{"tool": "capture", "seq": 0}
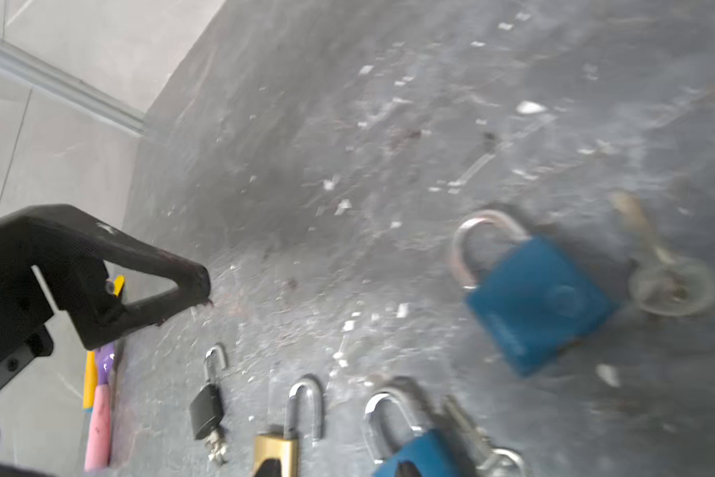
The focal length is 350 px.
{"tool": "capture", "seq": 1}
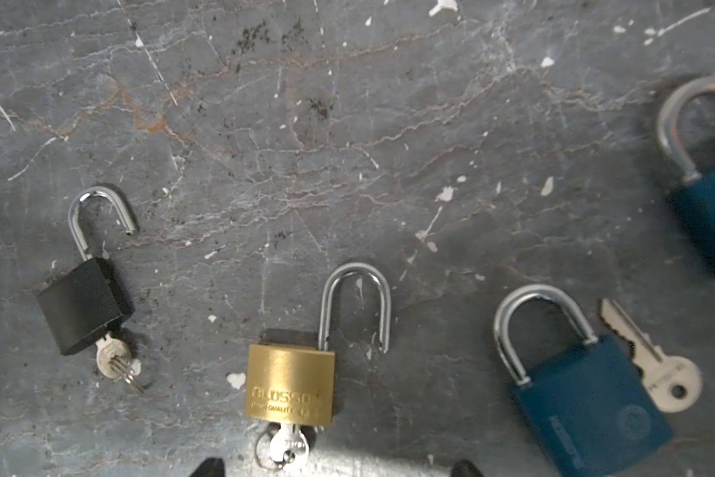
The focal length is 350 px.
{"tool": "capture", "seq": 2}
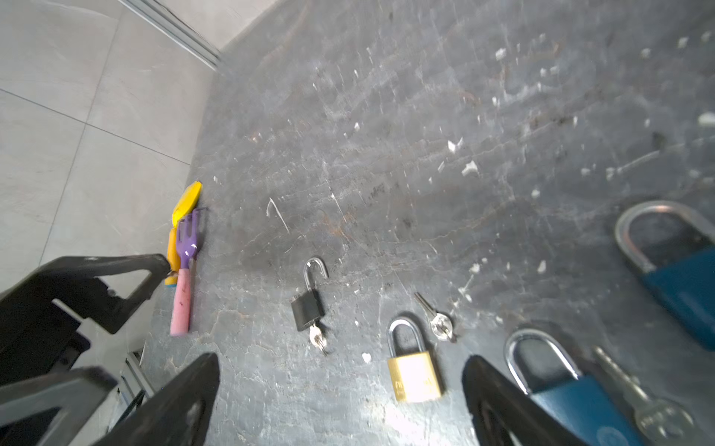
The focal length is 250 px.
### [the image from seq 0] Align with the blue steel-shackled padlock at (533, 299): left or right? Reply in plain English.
For alignment with the blue steel-shackled padlock at (533, 299), the direction of travel is right.

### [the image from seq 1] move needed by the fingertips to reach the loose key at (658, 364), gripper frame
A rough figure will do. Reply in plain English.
To land the fingertips on the loose key at (658, 364), translate the gripper 5 inches to the right, 0 inches up and 1 inch forward.

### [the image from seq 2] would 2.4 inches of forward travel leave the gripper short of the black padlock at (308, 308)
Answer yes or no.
yes

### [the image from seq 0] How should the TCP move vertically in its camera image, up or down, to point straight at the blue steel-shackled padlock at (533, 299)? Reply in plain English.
In the wrist camera frame, the gripper points at the blue steel-shackled padlock at (533, 299) by going up.

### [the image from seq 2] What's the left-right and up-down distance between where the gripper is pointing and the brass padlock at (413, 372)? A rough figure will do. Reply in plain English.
Centering the claw on the brass padlock at (413, 372) means moving it 2 inches to the right and 3 inches down.

